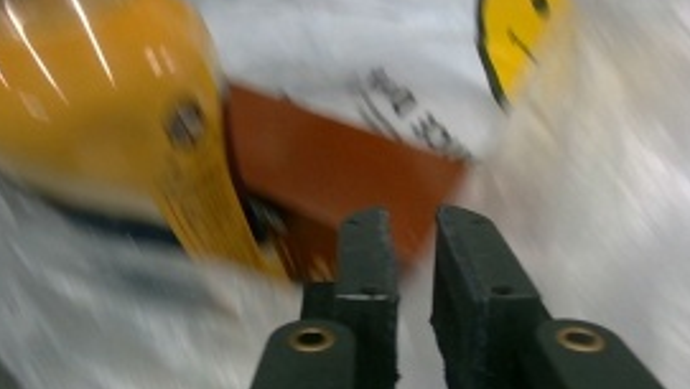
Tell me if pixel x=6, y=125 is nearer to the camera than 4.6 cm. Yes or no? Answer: No
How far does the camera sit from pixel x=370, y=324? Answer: About 7.7 cm
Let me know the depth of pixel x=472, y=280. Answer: About 8.0 cm
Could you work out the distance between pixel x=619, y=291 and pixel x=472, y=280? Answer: About 12.5 cm
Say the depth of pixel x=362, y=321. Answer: About 7.7 cm
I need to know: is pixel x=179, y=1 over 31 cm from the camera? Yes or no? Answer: No
